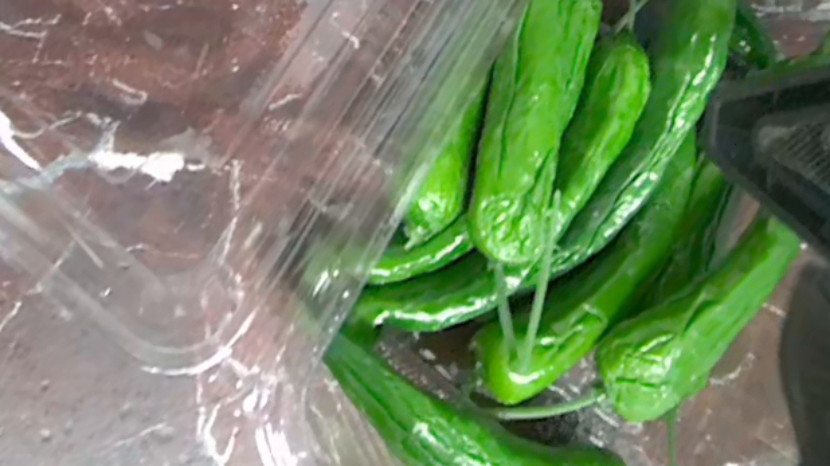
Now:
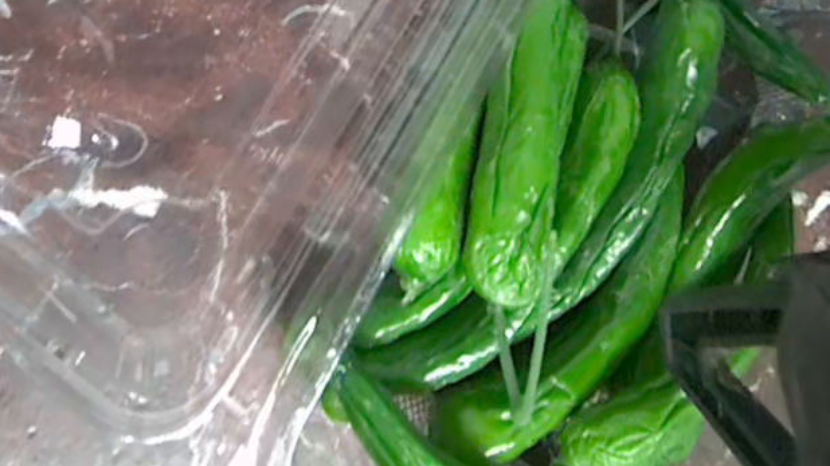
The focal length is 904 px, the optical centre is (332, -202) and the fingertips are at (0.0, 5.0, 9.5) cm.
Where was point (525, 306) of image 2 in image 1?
[526, 264]
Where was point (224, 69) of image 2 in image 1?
[241, 42]
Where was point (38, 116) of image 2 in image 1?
[62, 78]
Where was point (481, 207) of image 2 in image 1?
[486, 168]
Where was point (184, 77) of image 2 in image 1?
[203, 48]
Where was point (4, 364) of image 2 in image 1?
[25, 312]
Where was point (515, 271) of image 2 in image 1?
[517, 230]
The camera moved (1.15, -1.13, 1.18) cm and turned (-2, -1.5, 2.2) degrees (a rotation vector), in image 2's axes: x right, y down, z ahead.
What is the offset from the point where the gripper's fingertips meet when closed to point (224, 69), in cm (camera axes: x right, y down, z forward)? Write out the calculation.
Same point in image 1: (241, 42)
Lens distortion: small
Corrected for the turn = (241, 42) rotated by (2, 1.5, -2.2) degrees = (274, 11)
Parallax in y = 11 - 69 = -58 px
Pixels from centre = 11 - (-202) = 213 px
Depth = (focal length × move down - pixels from centre × move ahead) / parallax = (904 × (-1.13) - 213 × 1.18) / (-58) = (-1021.52 - 251.34) / (-58) = -1272.86 / (-58) = 21.9 cm
Right of the camera ≈ -2.6 cm
Down from the camera ≈ 6.1 cm
From the fingertips = (right, down, depth) - fingertips = (-2.6, 6.1, 21.9) - (0.0, 5.0, 9.5) = (-2.6, 1.1, 12.4) cm
Would closing now pinch that exact spot? no
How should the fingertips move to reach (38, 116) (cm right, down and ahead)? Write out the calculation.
Same point in image 1: (62, 78)
Lens distortion: small
Corrected for the turn = (62, 78) rotated by (2, 1.5, -2.2) degrees = (100, 51)
Parallax in y = 51 - 116 = -65 px
Pixels from centre = 51 - (-202) = 253 px
Depth = (focal length × move down - pixels from centre × move ahead) / parallax = (904 × (-1.13) - 253 × 1.18) / (-65) = (-1021.52 - 298.54) / (-65) = -1320.06 / (-65) = 20.3 cm
Right of the camera ≈ -6.6 cm
Down from the camera ≈ 6.7 cm
From the fingertips = (right, down, depth) - fingertips = (-6.6, 6.7, 20.3) - (0.0, 5.0, 9.5) = (-6.6, 1.7, 10.8) cm
Would closing now pinch that exact spot? no
